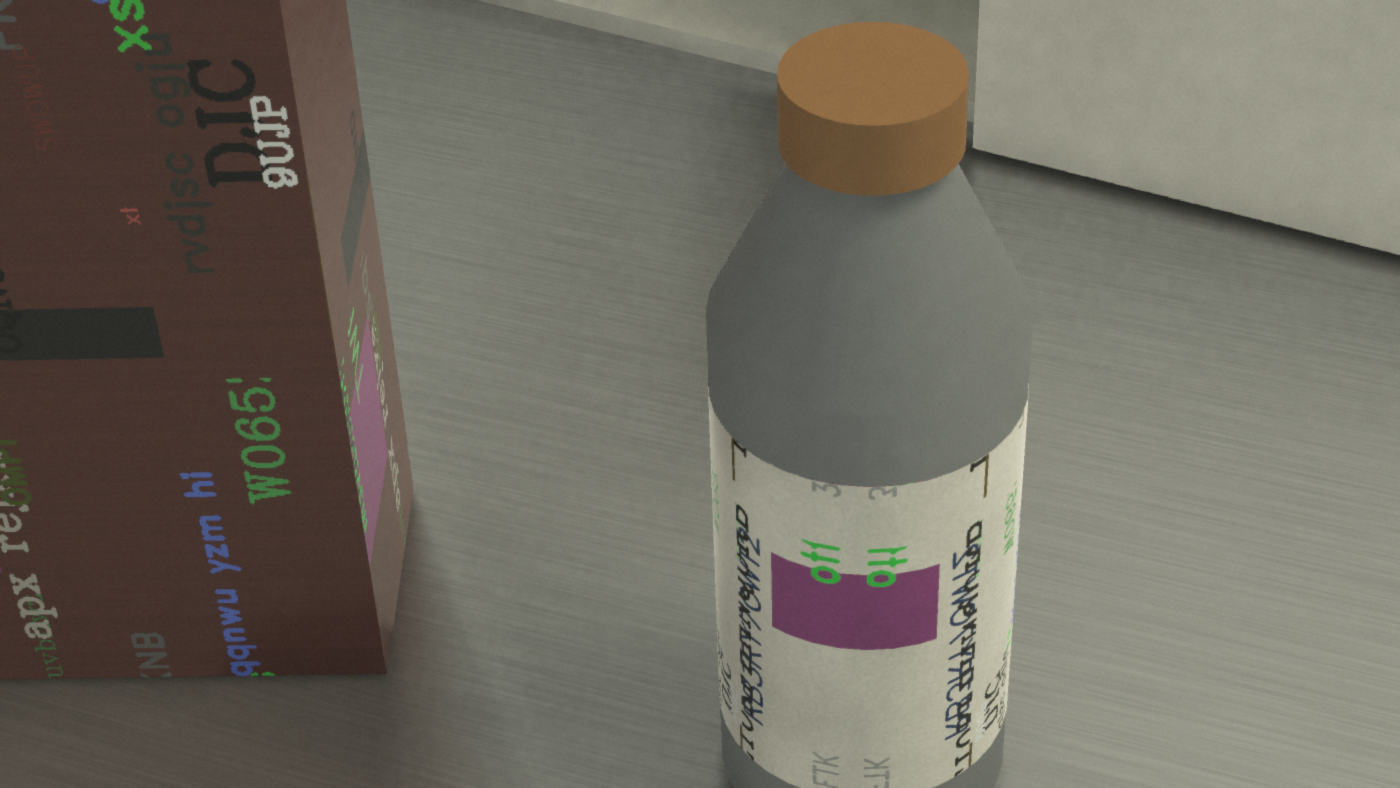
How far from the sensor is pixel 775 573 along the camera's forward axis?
43.0 centimetres

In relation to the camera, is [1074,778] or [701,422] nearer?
[1074,778]

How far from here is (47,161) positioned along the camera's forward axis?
1.401 ft

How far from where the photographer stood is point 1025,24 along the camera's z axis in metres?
0.611

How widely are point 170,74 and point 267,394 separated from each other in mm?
70

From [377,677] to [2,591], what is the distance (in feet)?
0.249

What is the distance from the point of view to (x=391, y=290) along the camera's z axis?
60.7 centimetres

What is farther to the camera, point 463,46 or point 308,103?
point 463,46

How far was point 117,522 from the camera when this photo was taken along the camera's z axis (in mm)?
481

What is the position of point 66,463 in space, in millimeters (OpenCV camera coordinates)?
(-119, 13, 471)

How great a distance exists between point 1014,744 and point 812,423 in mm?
114

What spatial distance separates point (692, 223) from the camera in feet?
2.049

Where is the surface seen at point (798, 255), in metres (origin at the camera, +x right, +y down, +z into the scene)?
(0.016, -0.022, 0.398)

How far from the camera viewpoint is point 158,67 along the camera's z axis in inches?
16.33

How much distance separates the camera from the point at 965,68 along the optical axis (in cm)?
39.1

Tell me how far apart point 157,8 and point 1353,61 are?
0.292m

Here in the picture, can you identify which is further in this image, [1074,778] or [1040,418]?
[1040,418]
